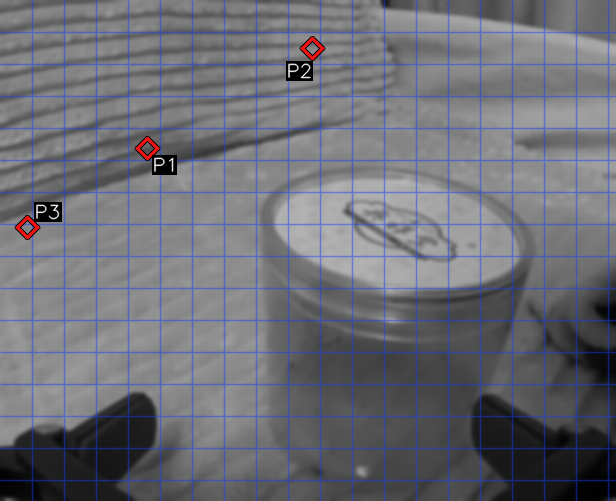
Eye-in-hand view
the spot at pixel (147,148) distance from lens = 16 inches
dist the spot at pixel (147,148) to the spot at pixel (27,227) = 5 inches
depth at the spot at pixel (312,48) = 21 inches
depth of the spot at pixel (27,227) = 13 inches
